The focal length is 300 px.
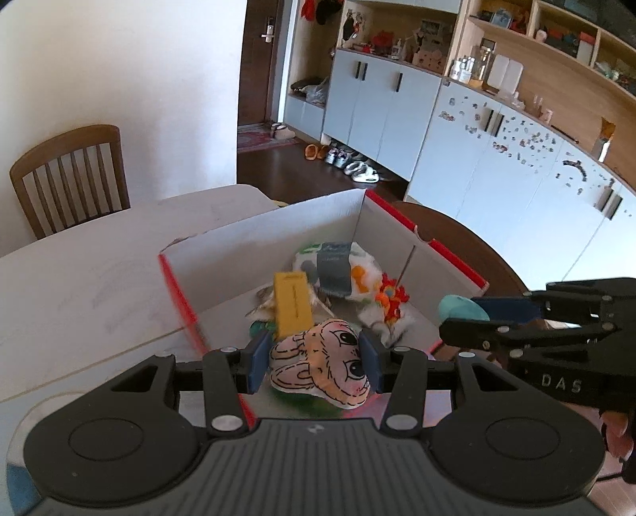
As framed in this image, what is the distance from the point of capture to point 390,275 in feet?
1.357

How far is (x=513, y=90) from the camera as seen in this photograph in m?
1.317

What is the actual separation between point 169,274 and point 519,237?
1828 mm

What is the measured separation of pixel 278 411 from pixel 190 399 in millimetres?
92

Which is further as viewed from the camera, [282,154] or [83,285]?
[282,154]

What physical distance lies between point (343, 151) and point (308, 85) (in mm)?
838

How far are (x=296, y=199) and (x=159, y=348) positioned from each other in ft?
5.812

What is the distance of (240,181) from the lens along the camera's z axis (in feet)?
6.769

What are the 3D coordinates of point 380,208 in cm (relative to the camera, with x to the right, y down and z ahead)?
(8.7, -7.4, 38.4)

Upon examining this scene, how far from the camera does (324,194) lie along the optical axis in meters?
2.075

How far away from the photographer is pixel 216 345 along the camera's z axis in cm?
31.2

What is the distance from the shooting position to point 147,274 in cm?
37.1

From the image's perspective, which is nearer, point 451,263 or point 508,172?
point 451,263

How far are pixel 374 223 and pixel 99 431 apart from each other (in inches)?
15.54

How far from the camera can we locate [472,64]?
1.391 metres

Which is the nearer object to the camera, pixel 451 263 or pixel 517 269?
pixel 451 263

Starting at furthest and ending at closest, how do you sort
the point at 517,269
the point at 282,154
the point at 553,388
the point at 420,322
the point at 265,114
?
the point at 265,114
the point at 282,154
the point at 517,269
the point at 420,322
the point at 553,388

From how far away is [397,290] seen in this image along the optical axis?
12.29 inches

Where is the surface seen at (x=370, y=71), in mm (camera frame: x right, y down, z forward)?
(408, -1417, 1824)

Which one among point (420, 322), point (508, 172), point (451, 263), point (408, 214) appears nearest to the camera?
point (451, 263)

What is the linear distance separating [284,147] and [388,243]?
8.104ft

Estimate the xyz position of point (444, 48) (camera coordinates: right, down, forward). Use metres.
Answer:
(0.892, -1.493, 1.501)

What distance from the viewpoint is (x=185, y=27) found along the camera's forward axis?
740mm
